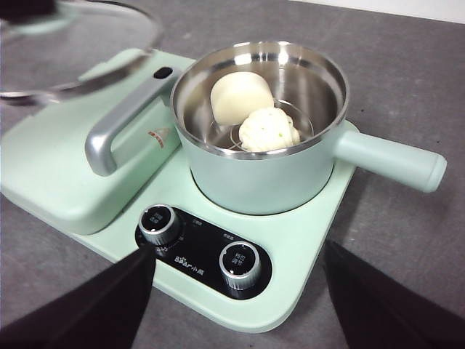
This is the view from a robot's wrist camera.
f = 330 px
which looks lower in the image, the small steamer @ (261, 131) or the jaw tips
the jaw tips
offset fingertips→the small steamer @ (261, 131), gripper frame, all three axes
right: 2.1cm, up: 0.2cm, forward: 18.2cm
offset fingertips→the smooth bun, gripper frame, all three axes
right: 0.3cm, up: 2.6cm, forward: 21.9cm
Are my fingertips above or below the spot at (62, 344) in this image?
above
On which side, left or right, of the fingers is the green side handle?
right
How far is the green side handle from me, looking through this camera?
25.9cm
